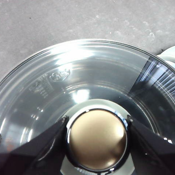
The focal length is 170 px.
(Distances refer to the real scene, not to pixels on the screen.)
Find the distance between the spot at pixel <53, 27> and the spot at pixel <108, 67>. About 24.3 cm
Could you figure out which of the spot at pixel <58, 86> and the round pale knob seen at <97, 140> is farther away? The spot at pixel <58, 86>
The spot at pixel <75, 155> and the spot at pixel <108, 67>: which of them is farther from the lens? The spot at pixel <108, 67>
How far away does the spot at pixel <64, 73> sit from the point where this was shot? About 20.4 cm
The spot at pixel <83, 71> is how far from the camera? About 20.4 cm
